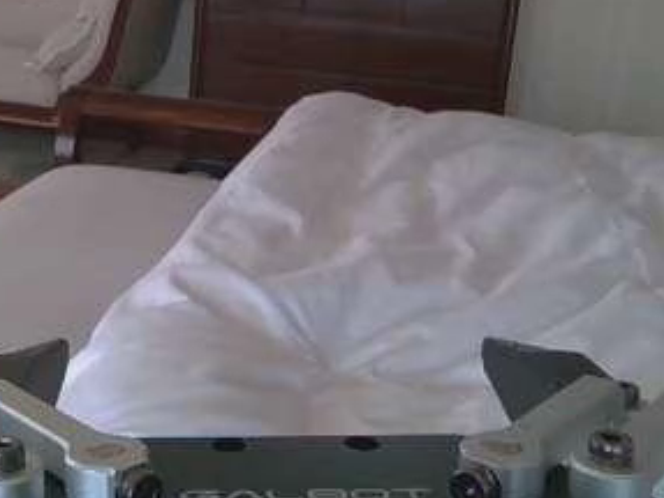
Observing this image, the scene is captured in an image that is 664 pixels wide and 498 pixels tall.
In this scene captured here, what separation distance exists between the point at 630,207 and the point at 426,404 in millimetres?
650

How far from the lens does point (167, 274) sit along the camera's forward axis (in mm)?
790

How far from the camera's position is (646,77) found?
3.694 m

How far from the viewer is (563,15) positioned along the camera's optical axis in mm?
3639

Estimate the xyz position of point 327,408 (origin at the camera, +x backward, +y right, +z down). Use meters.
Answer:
(-0.680, -0.005, 0.114)

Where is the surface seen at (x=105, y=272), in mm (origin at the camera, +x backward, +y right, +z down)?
(-1298, -327, 33)

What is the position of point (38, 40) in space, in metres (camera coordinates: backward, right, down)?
(-3.651, -1.230, -0.869)

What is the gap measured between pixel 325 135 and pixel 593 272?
0.590 meters

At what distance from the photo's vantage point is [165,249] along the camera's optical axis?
143.5 centimetres

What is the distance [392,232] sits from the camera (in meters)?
1.037

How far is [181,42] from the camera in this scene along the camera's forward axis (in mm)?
3559

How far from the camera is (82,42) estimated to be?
3161mm

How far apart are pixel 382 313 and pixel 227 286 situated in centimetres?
14.8

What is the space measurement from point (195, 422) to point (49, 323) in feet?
2.115

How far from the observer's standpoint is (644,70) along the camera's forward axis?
368.5 centimetres

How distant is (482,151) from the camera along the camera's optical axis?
1462 mm

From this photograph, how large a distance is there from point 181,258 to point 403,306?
0.207 m
